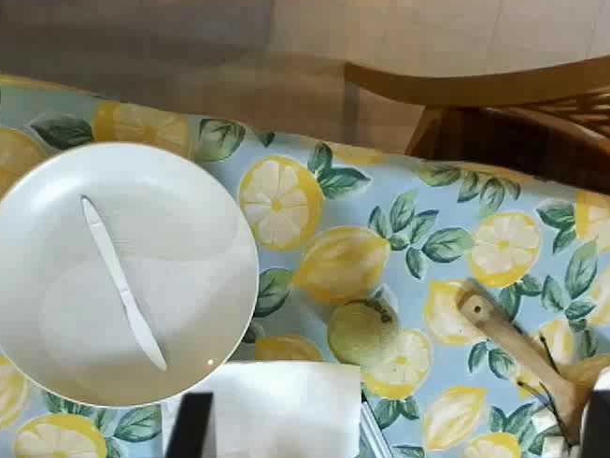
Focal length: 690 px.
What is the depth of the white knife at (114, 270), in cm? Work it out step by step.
Actual span ≈ 15.8 cm
Opposite edges: (81, 196), (159, 368)
Span in the image = sqrt((159 - 81)^2 + (368 - 196)^2) = 189 px
Depth = focal length * actual span / span in the image = 690 * 15.8 / 189 = 57.7 cm
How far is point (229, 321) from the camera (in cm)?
58.5
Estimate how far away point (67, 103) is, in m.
0.514
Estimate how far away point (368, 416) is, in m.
0.676
